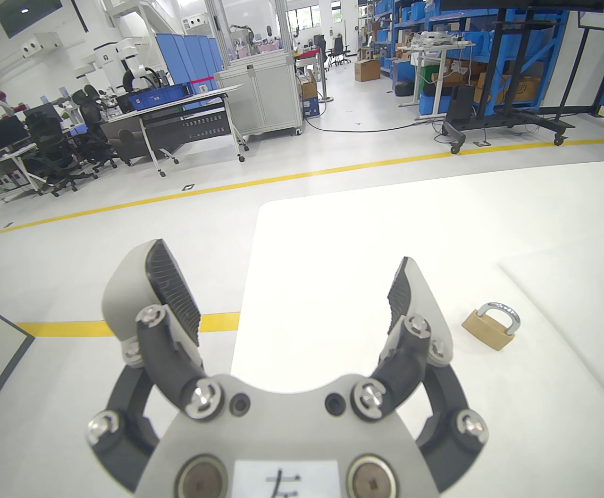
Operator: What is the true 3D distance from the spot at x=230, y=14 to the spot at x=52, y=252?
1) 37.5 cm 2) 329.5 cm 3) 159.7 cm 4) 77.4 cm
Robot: 2
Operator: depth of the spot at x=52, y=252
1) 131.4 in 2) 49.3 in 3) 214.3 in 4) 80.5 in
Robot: 4
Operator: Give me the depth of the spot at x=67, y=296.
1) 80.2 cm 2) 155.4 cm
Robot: 2
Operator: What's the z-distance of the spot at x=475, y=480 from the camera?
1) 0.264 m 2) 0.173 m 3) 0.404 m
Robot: 2
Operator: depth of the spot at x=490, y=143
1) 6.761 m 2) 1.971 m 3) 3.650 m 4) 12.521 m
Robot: 2
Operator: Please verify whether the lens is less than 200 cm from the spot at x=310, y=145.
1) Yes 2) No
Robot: 2
